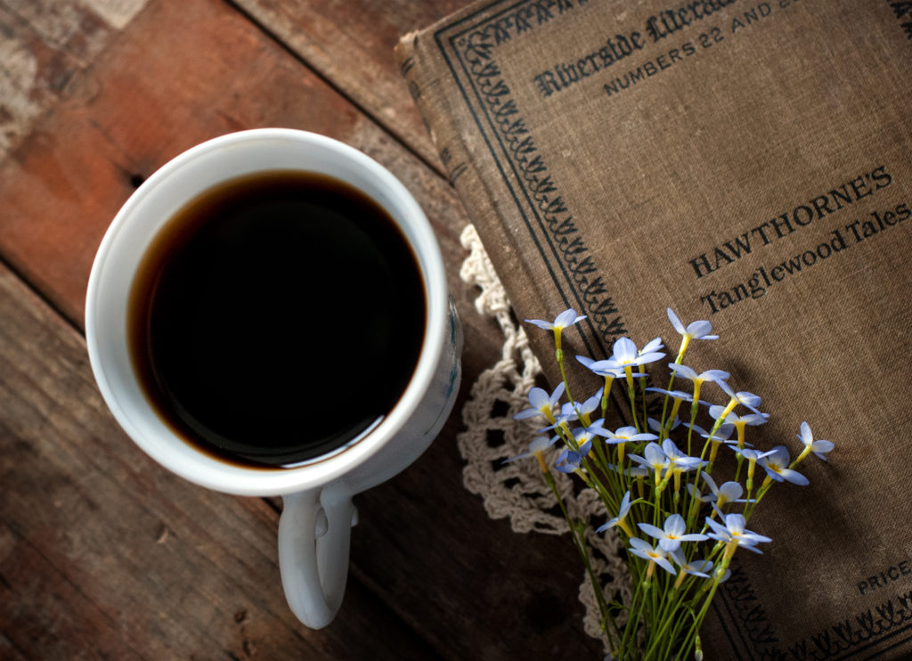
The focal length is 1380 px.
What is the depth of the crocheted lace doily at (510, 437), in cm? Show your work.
Edges: (463, 227), (629, 601)
True size ≈ 10.6 cm
Size in pixels = √((629 − 463)² + (601 − 227)²) = 409 px
Depth = focal length × true size ÷ size in pixels = 1380 × 10.6 ÷ 409 = 35.8 cm
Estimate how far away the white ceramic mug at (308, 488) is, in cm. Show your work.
Edges: (147, 178), (412, 464)
True size ≈ 8.3 cm
Size in pixels = √((412 − 147)² + (464 − 178)²) = 390 px
Depth = focal length × true size ÷ size in pixels = 1380 × 8.3 ÷ 390 = 29.4 cm
